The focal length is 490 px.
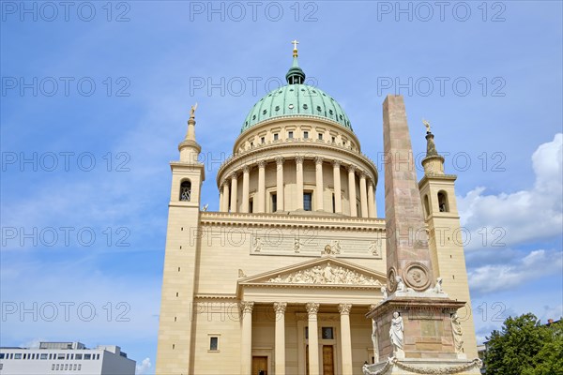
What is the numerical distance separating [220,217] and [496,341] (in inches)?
1012

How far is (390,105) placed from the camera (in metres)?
18.4

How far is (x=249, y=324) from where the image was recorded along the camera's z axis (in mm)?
35062

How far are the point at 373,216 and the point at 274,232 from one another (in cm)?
1783

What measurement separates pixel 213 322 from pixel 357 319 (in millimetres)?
11517

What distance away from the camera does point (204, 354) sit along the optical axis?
119 ft

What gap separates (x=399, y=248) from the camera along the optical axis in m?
15.3

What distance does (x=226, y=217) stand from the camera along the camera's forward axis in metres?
41.4

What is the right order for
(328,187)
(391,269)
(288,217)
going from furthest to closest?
(328,187) > (288,217) > (391,269)

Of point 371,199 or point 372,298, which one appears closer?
point 372,298

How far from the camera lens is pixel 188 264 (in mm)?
38219

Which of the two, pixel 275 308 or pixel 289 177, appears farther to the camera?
pixel 289 177

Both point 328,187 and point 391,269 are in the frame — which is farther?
point 328,187

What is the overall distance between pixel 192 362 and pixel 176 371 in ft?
6.14

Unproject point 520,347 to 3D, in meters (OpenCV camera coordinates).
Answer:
(19.40, 13.00, 40.03)

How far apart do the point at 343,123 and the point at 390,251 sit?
46.8 metres

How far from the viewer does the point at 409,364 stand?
44.0 feet

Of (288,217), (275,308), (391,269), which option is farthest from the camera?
(288,217)

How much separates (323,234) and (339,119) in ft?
75.5

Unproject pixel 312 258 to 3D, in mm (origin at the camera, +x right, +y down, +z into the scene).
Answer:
(2568, 5786, 40250)

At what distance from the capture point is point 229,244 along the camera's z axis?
4075 centimetres

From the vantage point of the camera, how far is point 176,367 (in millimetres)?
34438

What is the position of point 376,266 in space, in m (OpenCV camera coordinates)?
(7.95, 6.62, 41.12)
